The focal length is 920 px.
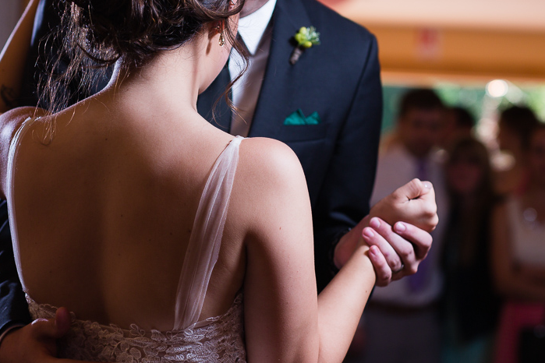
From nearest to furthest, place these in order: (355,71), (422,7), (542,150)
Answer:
(355,71), (542,150), (422,7)

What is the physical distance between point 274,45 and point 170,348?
0.52 m

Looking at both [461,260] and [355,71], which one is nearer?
[355,71]

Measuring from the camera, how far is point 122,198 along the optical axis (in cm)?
107

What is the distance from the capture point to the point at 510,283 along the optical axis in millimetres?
3725

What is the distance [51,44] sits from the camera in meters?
1.33

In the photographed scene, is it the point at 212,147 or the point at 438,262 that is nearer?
the point at 212,147

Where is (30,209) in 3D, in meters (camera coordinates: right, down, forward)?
(-0.30, 0.04, 1.14)

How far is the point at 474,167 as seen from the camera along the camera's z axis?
4194 mm

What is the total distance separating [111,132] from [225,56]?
0.61ft

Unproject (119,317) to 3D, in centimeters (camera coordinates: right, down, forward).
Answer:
(-19, 17, 113)

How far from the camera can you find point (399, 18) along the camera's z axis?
922 cm

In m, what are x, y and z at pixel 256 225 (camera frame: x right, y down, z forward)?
(-0.02, 0.05, 1.03)

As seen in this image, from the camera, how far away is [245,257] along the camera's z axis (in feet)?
3.52

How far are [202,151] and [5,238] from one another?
454mm

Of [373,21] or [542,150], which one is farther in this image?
[373,21]

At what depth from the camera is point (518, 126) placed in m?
4.15

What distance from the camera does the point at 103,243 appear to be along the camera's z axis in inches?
43.2

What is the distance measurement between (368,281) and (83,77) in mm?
452

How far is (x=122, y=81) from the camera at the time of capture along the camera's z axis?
3.62 ft

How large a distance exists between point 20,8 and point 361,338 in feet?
6.40

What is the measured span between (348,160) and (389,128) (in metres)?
8.89

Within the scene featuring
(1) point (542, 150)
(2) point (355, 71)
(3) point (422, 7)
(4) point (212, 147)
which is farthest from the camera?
(3) point (422, 7)
